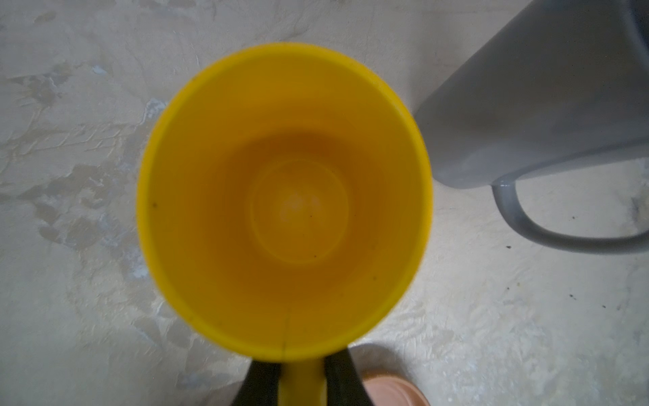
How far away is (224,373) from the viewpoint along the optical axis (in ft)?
0.476

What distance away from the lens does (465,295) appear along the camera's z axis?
0.559 ft

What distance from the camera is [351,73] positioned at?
66 millimetres

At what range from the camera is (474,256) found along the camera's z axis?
0.573 feet

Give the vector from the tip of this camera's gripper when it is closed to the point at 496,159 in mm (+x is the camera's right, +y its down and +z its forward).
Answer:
(102, -70, 30)

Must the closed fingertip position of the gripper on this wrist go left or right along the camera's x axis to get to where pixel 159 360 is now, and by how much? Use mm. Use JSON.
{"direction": "left", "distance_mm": 94}

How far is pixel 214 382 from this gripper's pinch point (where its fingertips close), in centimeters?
9.8

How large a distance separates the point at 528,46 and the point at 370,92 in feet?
0.263

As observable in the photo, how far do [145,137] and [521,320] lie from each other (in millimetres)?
302

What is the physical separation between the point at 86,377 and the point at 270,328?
15.6 cm

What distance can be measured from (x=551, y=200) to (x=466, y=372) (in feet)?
0.485

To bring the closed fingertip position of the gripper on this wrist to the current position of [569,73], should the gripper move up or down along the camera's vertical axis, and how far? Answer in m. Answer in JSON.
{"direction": "up", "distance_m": 0.091}

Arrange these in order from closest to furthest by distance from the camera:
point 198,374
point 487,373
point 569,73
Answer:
1. point 569,73
2. point 198,374
3. point 487,373

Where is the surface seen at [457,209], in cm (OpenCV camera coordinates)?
(11.5, 1.0, 17.8)

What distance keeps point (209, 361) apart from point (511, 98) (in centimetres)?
21.2

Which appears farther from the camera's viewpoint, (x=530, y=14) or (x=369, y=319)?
(x=530, y=14)

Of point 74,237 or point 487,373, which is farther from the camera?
point 487,373

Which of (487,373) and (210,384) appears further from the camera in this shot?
(487,373)

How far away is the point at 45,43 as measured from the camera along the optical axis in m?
0.155

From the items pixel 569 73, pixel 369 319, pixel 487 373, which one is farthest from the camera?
pixel 487 373

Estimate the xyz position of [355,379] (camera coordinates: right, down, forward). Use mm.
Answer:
(12, 47, 63)

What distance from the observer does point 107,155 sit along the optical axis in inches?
5.97

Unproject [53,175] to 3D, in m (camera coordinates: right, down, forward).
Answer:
(-0.166, -0.012, 0.146)

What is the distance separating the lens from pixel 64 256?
0.142 meters

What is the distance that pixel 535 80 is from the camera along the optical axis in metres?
0.091

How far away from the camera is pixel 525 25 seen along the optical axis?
0.095 meters

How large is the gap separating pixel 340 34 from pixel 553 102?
147 millimetres
